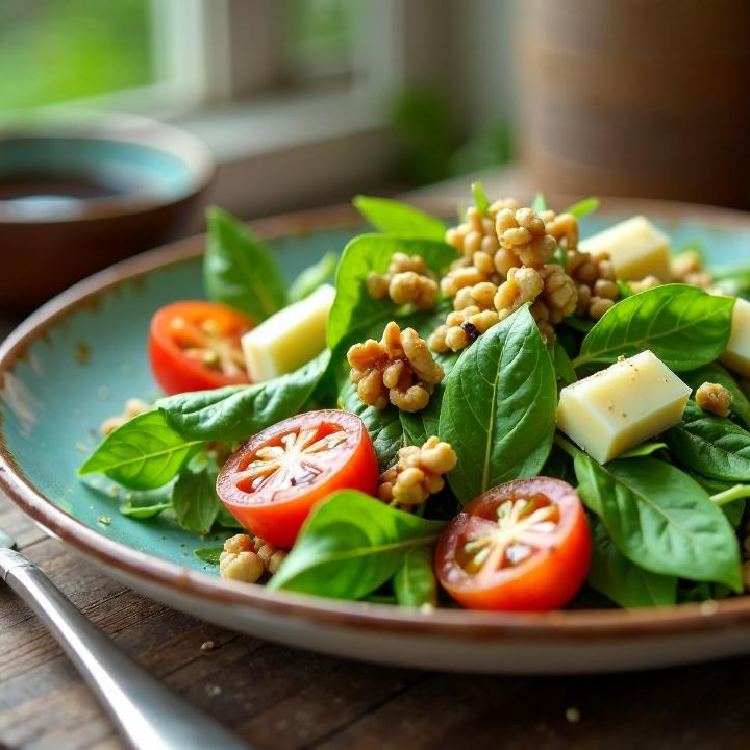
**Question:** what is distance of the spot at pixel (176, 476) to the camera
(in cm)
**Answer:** Looks like 49.0 centimeters.

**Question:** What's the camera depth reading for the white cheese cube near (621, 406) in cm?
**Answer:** Depth: 45.2 centimeters.

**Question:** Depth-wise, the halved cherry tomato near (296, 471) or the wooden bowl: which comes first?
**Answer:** That's the halved cherry tomato.

